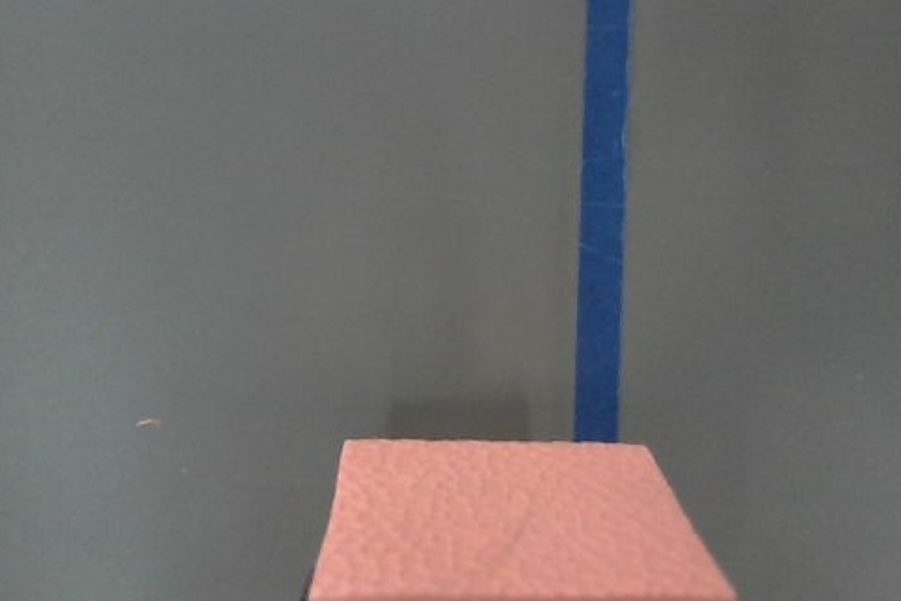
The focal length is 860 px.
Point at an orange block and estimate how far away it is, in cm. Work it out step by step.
Pixel: (514, 592)
Opposite edges: (309, 591), (732, 591)
Apparent size = 732 - 309 = 423 px
True size ~ 5.9 cm
Depth = focal length * true size / apparent size = 860 * 5.9 / 423 = 12.0 cm
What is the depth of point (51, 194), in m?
0.184
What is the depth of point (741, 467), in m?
0.189
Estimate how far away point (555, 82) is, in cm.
18.4
